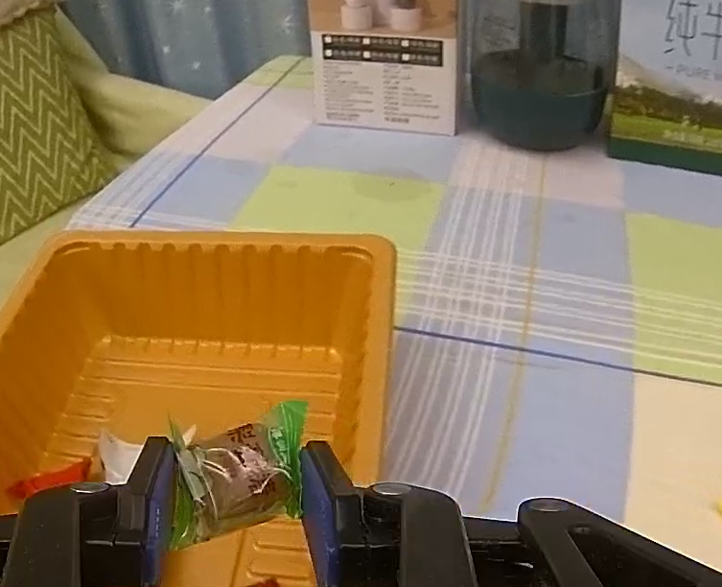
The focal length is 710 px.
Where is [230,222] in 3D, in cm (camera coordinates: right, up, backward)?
(-9.8, 5.4, -53.9)

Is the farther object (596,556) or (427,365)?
(427,365)

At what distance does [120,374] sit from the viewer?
415 mm

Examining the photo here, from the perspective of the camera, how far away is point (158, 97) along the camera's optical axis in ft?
3.985

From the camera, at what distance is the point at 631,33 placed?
0.543m

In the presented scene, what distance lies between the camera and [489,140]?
639mm

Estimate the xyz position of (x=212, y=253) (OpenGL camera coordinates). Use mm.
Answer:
(-86, 23, -412)

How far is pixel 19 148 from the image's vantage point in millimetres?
1115

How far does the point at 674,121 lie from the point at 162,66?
1034 mm

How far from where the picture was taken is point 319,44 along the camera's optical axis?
24.60 inches

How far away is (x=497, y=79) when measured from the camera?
1.984 feet

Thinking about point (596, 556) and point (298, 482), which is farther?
point (298, 482)

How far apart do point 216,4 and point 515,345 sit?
1018mm

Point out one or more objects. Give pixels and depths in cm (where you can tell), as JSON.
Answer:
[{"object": "white wrapper", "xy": [120, 453]}, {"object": "dark green jar", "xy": [542, 55], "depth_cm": 57.0}, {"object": "worktop", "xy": [671, 294], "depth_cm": 46.0}, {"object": "tray", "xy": [374, 314], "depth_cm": 36.1}, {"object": "white box", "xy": [384, 26], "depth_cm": 59.9}]

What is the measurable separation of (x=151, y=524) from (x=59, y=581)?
0.091 ft

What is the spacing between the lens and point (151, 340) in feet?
1.440

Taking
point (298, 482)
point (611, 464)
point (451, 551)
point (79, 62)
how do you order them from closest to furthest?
point (451, 551) < point (298, 482) < point (611, 464) < point (79, 62)

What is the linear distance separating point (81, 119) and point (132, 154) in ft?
0.445
